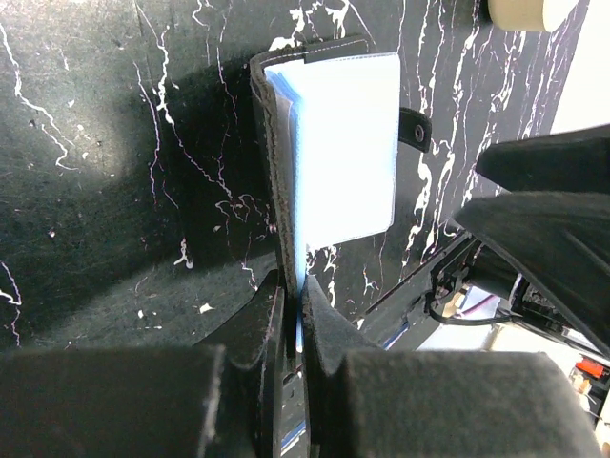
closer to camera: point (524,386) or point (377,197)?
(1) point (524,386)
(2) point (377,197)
(1) point (524,386)
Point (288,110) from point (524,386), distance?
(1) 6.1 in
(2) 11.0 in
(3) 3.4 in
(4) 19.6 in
(3) 3.4 in
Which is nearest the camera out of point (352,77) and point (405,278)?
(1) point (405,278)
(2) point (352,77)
(2) point (352,77)
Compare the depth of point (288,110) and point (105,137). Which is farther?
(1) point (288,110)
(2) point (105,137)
(2) point (105,137)
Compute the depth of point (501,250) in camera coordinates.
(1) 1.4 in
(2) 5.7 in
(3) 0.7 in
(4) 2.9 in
(2) 5.7 in
